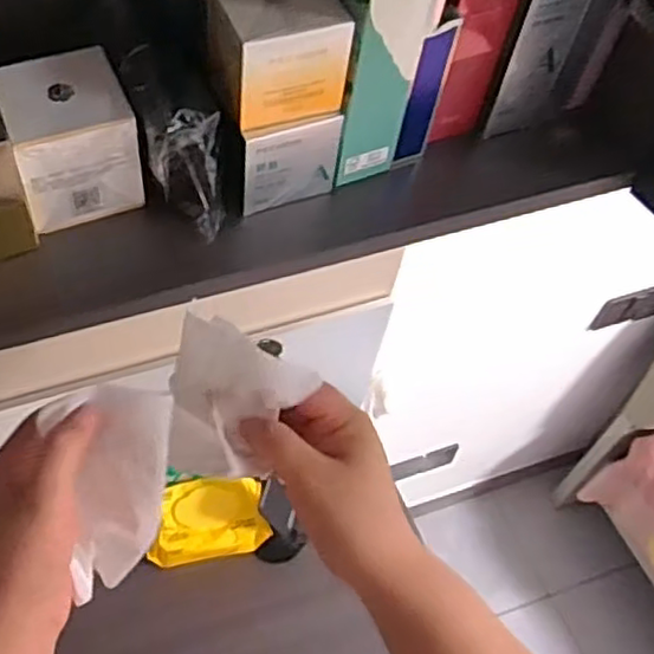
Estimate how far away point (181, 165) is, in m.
0.47
